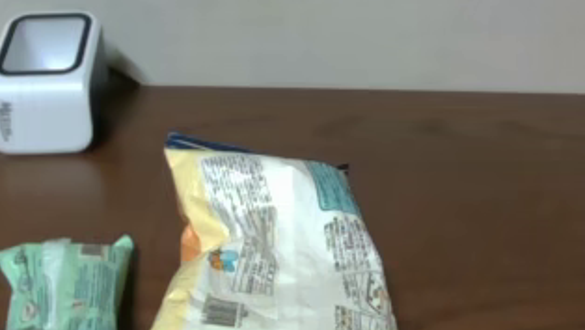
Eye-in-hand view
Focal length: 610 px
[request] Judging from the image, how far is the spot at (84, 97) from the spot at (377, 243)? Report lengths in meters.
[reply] ~0.255 m
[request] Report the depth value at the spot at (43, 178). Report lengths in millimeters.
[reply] ~464 mm
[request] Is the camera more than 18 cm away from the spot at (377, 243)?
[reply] Yes
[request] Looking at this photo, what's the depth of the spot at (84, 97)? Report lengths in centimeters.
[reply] ~47.3 cm
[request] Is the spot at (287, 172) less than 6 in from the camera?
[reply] No
